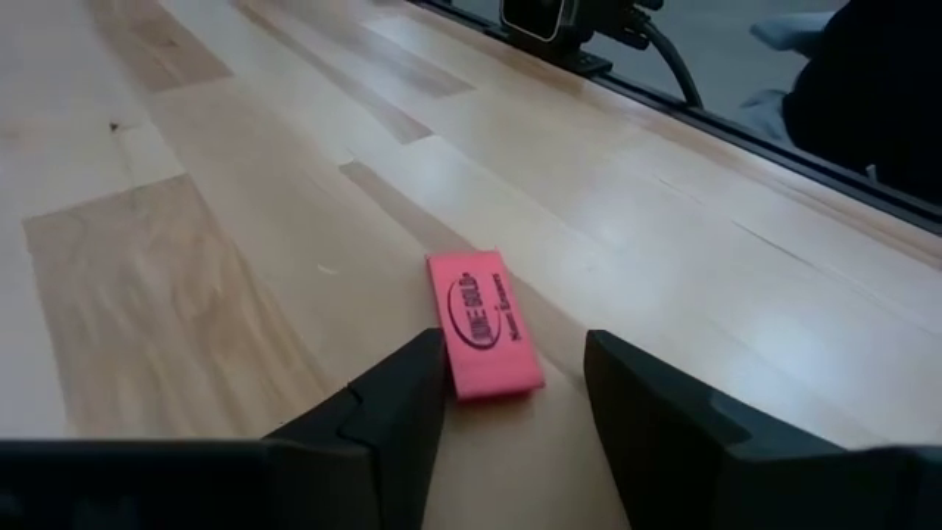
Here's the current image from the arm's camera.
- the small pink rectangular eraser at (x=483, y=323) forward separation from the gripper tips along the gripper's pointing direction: 6 mm
